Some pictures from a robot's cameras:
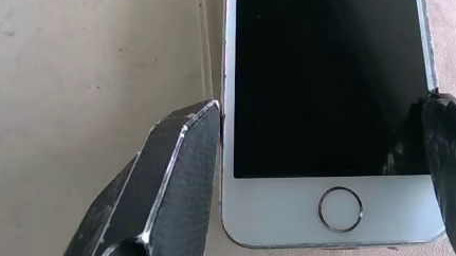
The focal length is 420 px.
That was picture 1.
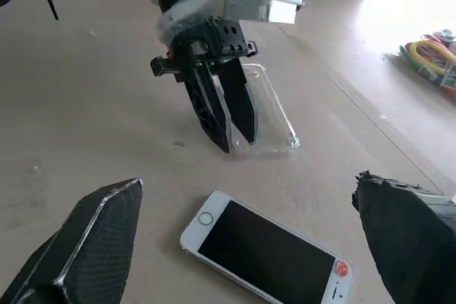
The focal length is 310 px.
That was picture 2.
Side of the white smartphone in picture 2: right.
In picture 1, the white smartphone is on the right.
